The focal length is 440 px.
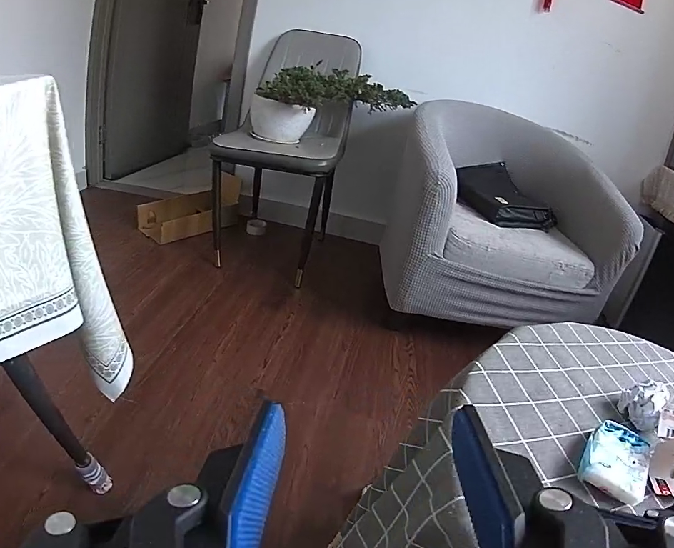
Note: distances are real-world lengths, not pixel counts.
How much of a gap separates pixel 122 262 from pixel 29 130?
1180mm

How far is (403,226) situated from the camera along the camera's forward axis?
1181mm

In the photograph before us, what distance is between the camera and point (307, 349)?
1.185 m

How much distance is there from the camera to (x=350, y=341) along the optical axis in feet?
4.101

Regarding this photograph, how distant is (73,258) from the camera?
0.456 meters

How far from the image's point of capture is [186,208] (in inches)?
69.79

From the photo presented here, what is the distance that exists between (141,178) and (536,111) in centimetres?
197.8

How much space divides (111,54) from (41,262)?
1.993m

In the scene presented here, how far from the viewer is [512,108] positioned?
1.499 meters

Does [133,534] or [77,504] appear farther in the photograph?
[77,504]

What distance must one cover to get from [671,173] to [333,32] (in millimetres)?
1436

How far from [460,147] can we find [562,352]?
117.8 centimetres

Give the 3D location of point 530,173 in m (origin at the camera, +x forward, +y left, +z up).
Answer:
(1.428, -0.679, 0.365)

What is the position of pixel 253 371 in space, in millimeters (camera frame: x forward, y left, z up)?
(1074, 211, -242)

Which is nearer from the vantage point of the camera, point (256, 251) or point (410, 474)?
point (410, 474)

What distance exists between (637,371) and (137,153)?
255.3 cm

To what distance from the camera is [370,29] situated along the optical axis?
4.852 ft

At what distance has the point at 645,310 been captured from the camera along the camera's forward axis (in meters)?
1.438

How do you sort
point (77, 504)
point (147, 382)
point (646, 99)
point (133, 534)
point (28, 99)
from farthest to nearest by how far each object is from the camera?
point (646, 99) > point (147, 382) > point (77, 504) > point (28, 99) > point (133, 534)

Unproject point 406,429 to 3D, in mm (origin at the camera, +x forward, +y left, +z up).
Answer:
(972, -160, -361)

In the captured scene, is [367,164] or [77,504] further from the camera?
[367,164]

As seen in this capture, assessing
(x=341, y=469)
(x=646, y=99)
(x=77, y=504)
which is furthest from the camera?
(x=646, y=99)

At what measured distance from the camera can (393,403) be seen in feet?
3.424
